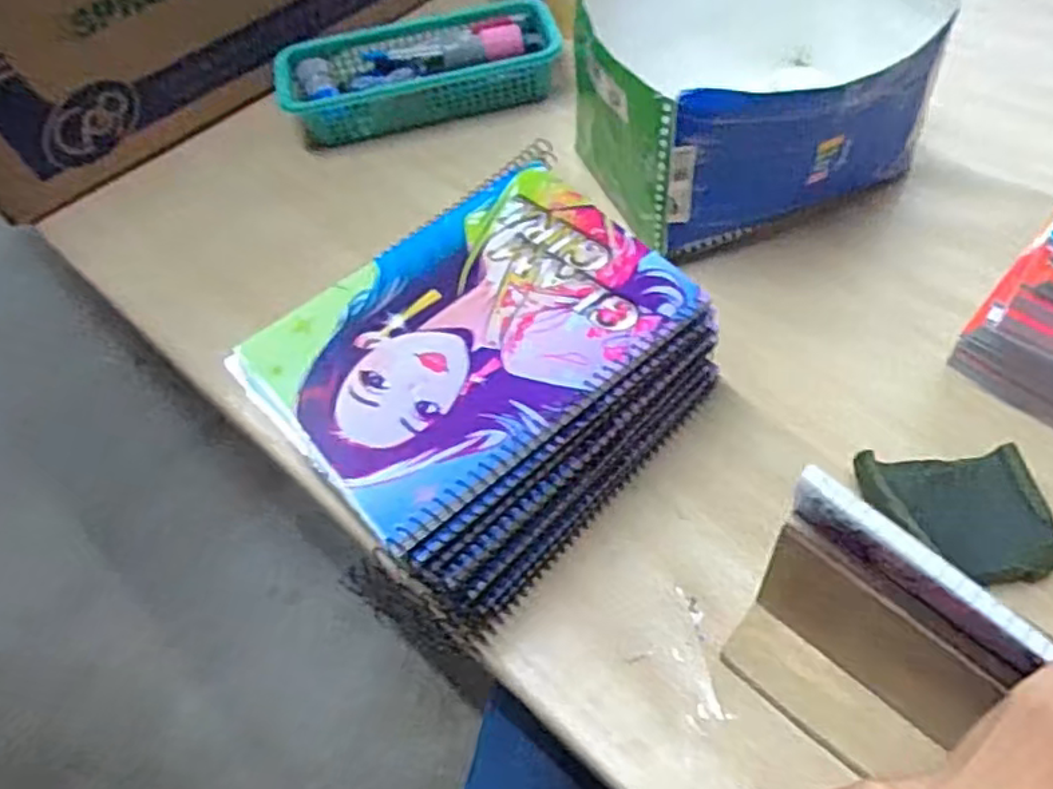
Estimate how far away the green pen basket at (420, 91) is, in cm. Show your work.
Edge pixels: (275, 102), (562, 37)
True span ≈ 24.6 cm
Apparent span = sqrt((562 - 275)^2 + (102 - 37)^2) = 294 px
Focal length ≈ 770 px
Depth = focal length * true span / apparent span = 770 * 24.6 / 294 = 64.4 cm
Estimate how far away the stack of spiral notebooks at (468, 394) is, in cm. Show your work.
Edge pixels: (358, 520), (666, 259)
True span ≈ 22.8 cm
Apparent span = sqrt((666 - 358)^2 + (520 - 259)^2) = 404 px
Depth = focal length * true span / apparent span = 770 * 22.8 / 404 = 43.5 cm
